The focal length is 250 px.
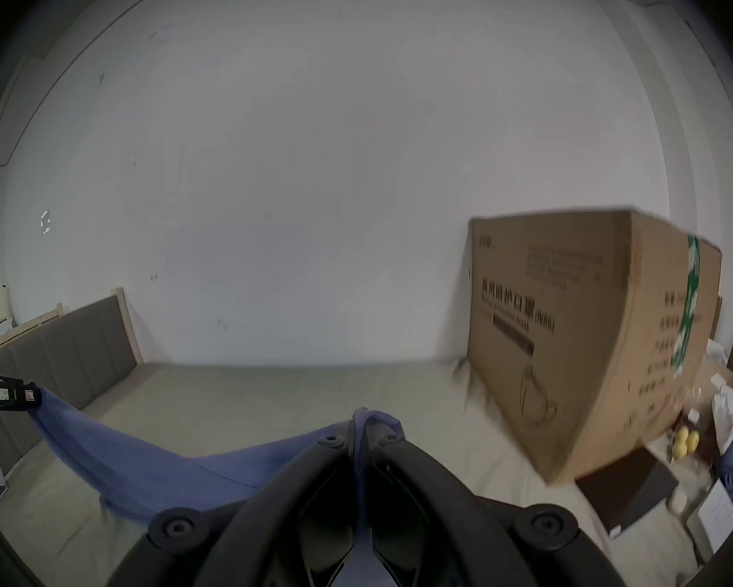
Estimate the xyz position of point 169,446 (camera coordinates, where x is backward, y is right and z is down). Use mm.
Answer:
(-433, -500, 373)

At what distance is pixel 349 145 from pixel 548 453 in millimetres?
943

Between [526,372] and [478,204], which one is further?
[478,204]

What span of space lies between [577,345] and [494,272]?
1.030 ft

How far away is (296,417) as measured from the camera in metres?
0.595

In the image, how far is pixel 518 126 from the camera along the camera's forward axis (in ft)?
2.341

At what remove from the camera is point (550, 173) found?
75.1cm

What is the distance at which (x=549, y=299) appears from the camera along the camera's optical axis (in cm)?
36.5

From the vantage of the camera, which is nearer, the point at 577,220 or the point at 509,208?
the point at 577,220

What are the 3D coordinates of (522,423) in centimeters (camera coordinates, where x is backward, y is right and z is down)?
(-41.6, 32.6, 26.3)

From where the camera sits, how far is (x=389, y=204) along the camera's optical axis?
0.785m

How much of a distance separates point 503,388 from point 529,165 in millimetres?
790

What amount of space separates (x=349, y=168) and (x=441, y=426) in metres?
0.784

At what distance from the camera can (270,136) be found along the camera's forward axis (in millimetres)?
722

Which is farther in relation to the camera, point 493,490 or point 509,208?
point 509,208

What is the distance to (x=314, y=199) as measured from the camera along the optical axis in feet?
2.546

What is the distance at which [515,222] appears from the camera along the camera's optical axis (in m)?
0.462

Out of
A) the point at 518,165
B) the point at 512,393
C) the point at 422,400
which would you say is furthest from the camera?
the point at 518,165

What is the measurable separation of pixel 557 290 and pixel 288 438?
1.994 ft

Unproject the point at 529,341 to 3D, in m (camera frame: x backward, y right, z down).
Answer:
(-0.428, 0.320, 0.089)

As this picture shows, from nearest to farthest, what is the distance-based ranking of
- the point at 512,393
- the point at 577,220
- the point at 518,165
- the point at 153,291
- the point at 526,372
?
the point at 577,220 → the point at 526,372 → the point at 512,393 → the point at 518,165 → the point at 153,291

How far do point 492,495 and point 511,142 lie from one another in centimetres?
104.4

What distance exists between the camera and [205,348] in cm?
87.8
